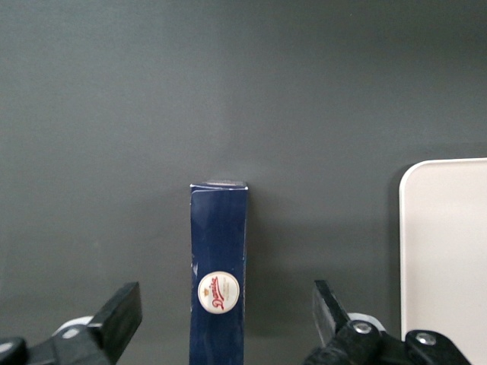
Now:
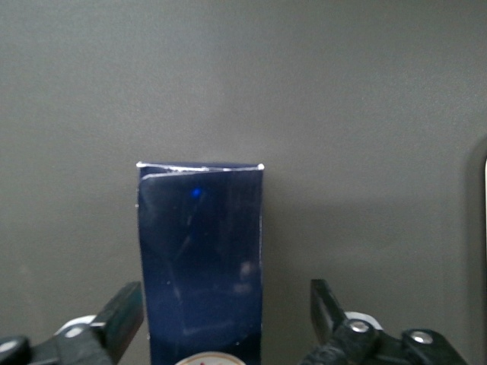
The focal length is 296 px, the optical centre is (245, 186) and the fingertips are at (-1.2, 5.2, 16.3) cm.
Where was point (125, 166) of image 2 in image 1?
[165, 180]
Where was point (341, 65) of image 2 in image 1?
[306, 119]
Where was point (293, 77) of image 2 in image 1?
[275, 126]
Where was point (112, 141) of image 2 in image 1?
[157, 163]
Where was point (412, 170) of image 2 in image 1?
[352, 189]
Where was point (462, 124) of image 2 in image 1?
[386, 159]
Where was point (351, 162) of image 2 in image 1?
[312, 182]
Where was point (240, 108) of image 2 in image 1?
[240, 145]
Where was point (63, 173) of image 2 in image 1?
[125, 183]
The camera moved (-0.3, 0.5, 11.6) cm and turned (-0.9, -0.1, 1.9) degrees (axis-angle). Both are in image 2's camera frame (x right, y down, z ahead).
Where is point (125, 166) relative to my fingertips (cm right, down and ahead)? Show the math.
In image 1: (165, 180)
Lens distortion: small
Corrected for the turn = (165, 180) rotated by (0.9, 0.1, -1.9) degrees = (165, 178)
Parallax in x = 165 - 125 = 40 px
Pixels from centre = 165 - 245 = -80 px
Depth = (focal length · move right - pixels from centre · move ahead) / parallax = (296 · (-0.3) - (-80) · 11.6) / 40 = (-88.8 - (-928)) / 40 = 839.2 / 40 = 21.0 cm
Right of the camera = (x - centre x) · depth / focal length = (125 - 245) · 21.0 / 296 = -8.5 cm
Down from the camera = (y - centre y) · depth / focal length = (166 - 186) · 21.0 / 296 = -1.4 cm
From the fingertips = (right, down, depth) - fingertips = (-8.5, -1.4, 21.0) - (-1.2, 5.2, 16.3) = (-7.3, -6.6, 4.7) cm
Would closing now pinch that exact spot? no
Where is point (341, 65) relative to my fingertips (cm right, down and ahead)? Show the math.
In image 1: (306, 119)
Lens distortion: small
Corrected for the turn = (306, 119) rotated by (0.9, 0.1, -1.9) degrees = (304, 112)
Parallax in y = 112 - 65 = 47 px
Pixels from centre = 112 - 186 = -74 px
Depth = (focal length · move down - pixels from centre · move ahead) / parallax = (296 · 0.5 - (-74) · 11.6) / 47 = (148 - (-858.4)) / 47 = 1006.4 / 47 = 21.4 cm
Right of the camera = (x - centre x) · depth / focal length = (341 - 245) · 21.4 / 296 = 6.9 cm
Down from the camera = (y - centre y) · depth / focal length = (65 - 186) · 21.4 / 296 = -8.7 cm
From the fingertips = (right, down, depth) - fingertips = (6.9, -8.7, 21.4) - (-1.2, 5.2, 16.3) = (8.1, -13.9, 5.1) cm
Would closing now pinch that exact spot? no
